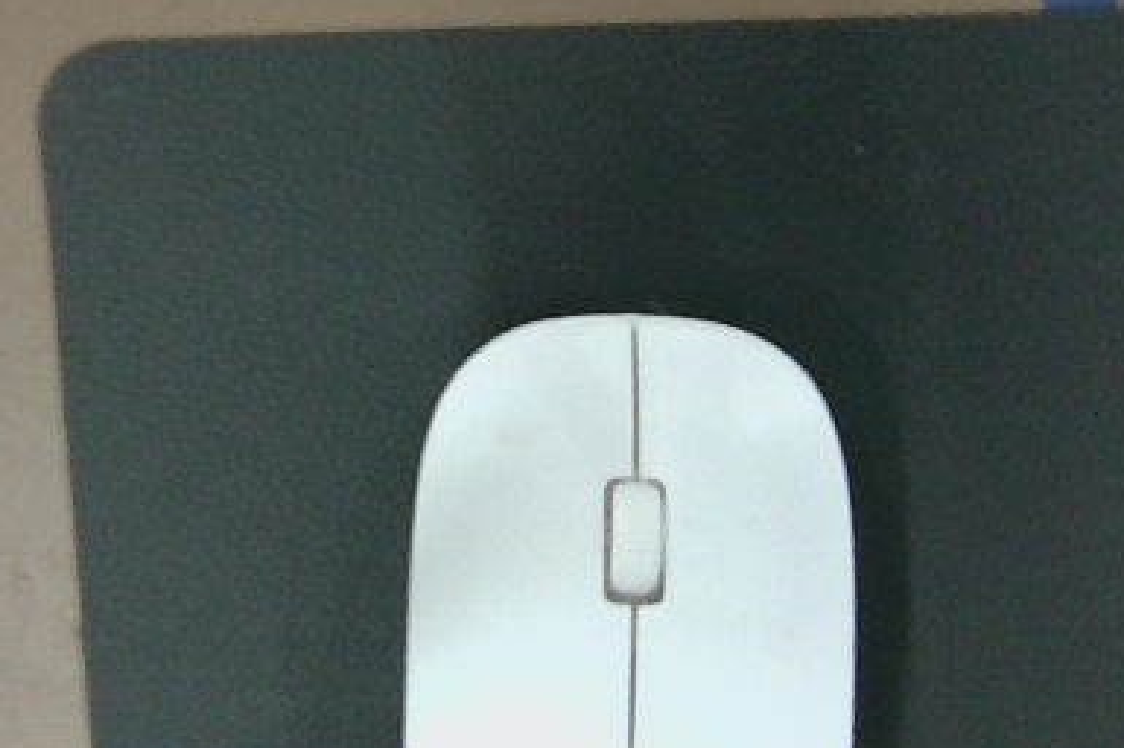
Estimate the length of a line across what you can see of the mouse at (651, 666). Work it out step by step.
Actual size ≈ 5.8 cm
Endpoints: (407, 666), (853, 666)
Size in pixels = 853 - 407 = 446 px
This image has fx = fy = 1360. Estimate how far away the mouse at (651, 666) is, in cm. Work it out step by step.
Distance from the camera = focal length · actual size / size in pixels = 1360 · 5.8 / 446 = 17.7 cm
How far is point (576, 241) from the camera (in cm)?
18.6
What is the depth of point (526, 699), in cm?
17.7
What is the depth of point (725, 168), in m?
0.18
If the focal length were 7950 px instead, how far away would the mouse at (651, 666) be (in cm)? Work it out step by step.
Distance from the camera = focal length · actual size / size in pixels = 7950 · 5.8 / 446 = 103.4 cm
